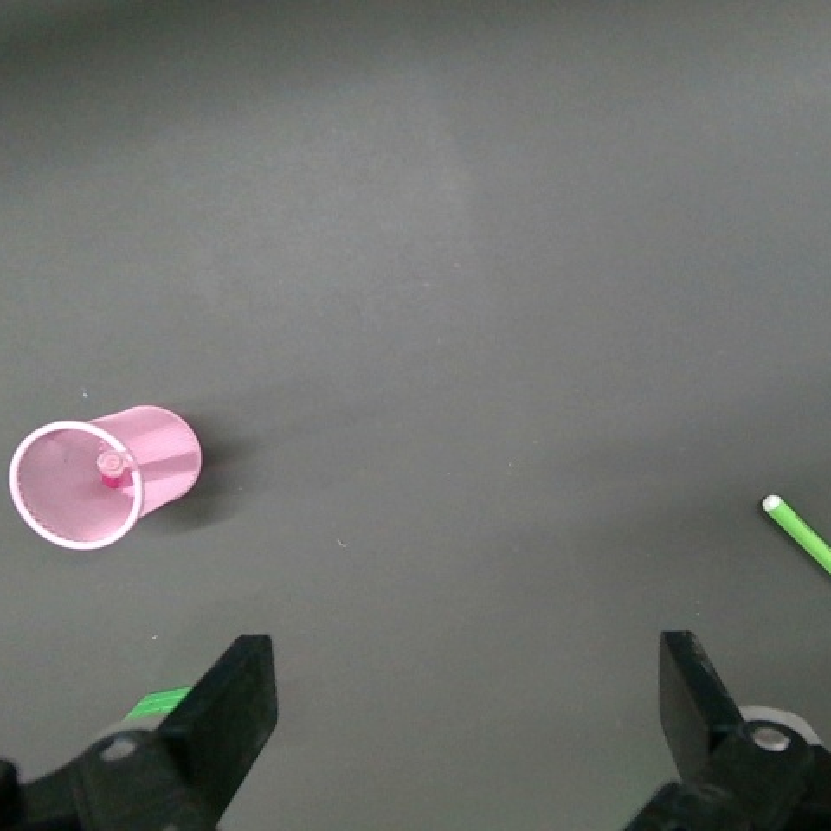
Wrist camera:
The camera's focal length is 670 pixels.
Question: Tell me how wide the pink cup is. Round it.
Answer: 8 cm

